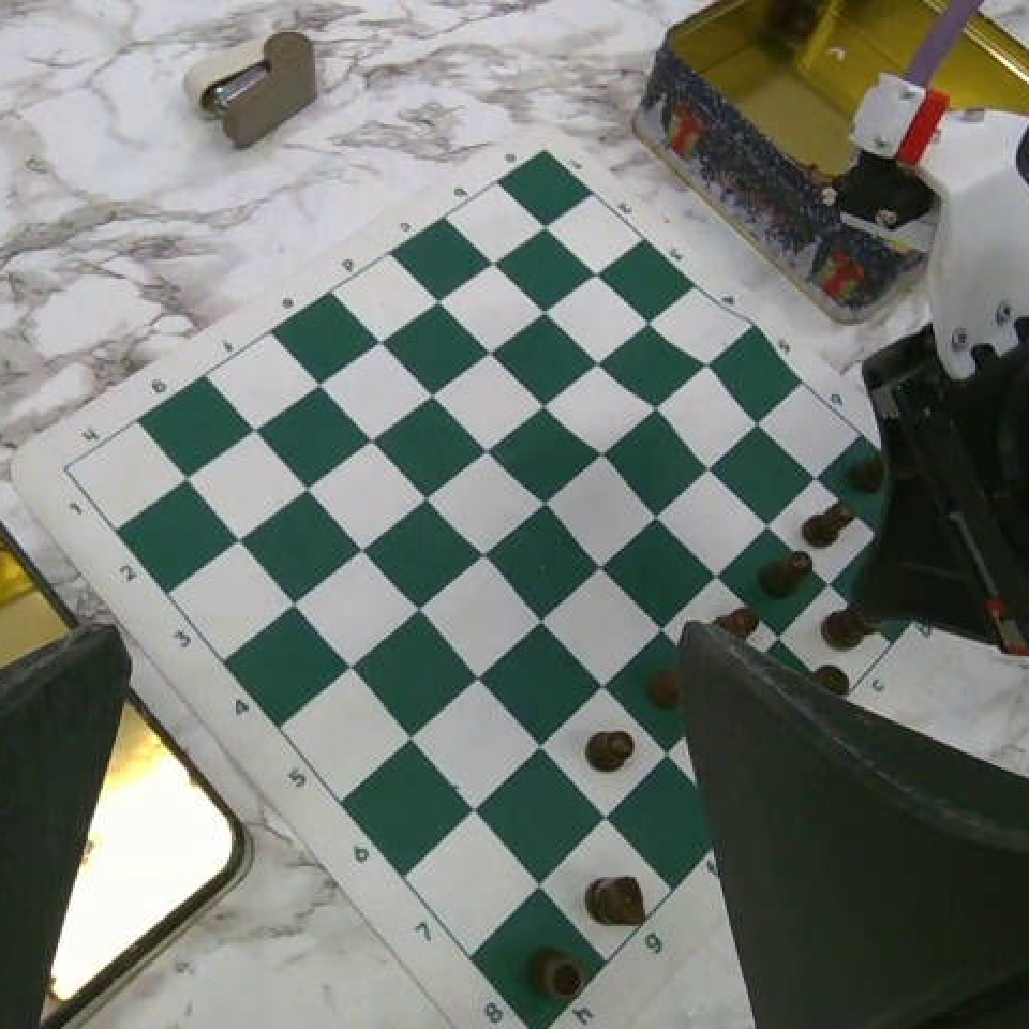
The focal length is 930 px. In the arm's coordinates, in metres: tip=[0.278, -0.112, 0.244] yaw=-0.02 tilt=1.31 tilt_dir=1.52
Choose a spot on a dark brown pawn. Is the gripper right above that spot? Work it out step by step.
Dark brown pawn: at (614, 895)
Going straight down, the gripper lands at: (366, 829)
Error right in the picture ≈ 0.087 m
Error up in the picture ≈ -0.026 m
Picture right, in the arm's axes = (cos(yaw), sin(yaw)) = (cos(-0.02), sin(-0.02)) = (1.000, -0.020)
Picture up, in the arm's axes = (-sin(yaw), cos(yaw)) = (0.020, 1.000)
Move = error right · picture right + error up · picture up = 0.087 · (1.000, -0.020) + (-0.026) · (0.020, 1.000) = (0.086, -0.028) m
New position = tip + move = (0.278, -0.112) + (0.086, -0.028) = (0.364, -0.140) m
Length of the move = √(0.086² + (-0.028)²) = 0.090 m
Lined up (within 0.02 m)? 0.090 ≥ 0.02, so no
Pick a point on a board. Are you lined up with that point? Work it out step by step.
Board: at (406, 509)
Going straight down, the gripper lands at: (366, 829)
Error right in the picture ≈ 0.014 m
Error up in the picture ≈ 0.133 m
Picture right, in the arm's axes = (cos(yaw), sin(yaw)) = (cos(-0.02), sin(-0.02)) = (1.000, -0.020)
Picture up, in the arm's axes = (-sin(yaw), cos(yaw)) = (0.020, 1.000)
Move = error right · picture right + error up · picture up = 0.014 · (1.000, -0.020) + 0.133 · (0.020, 1.000) = (0.017, 0.133) m
New position = tip + move = (0.278, -0.112) + (0.017, 0.133) = (0.295, 0.021) m
Length of the move = √(0.017² + 0.133²) = 0.134 m
Lined up (within 0.02 m)? 0.134 ≥ 0.02, so no
